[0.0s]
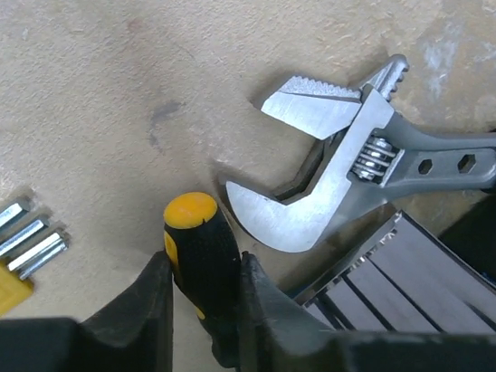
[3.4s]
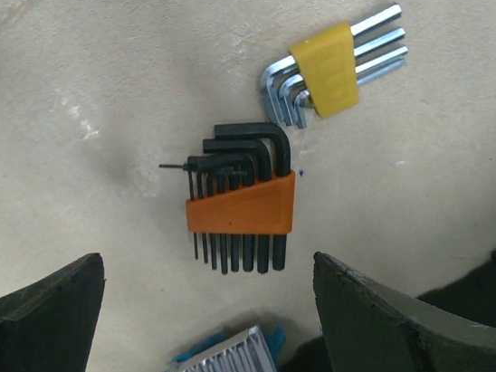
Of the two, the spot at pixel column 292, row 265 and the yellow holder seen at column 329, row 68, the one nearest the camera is the yellow holder seen at column 329, row 68.
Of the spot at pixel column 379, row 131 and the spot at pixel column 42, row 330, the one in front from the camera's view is the spot at pixel column 42, row 330.
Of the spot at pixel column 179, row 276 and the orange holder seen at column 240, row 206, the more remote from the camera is the spot at pixel column 179, row 276.
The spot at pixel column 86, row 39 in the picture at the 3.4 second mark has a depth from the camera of 14 cm.
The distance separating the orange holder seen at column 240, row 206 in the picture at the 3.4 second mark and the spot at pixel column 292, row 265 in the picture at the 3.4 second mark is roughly 5 cm.
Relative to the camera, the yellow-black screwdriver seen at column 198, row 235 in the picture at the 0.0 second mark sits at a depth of 13 cm.
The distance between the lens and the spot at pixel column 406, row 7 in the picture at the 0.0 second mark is 15 cm.
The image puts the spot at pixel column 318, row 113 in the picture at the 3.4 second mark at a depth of 17 cm.
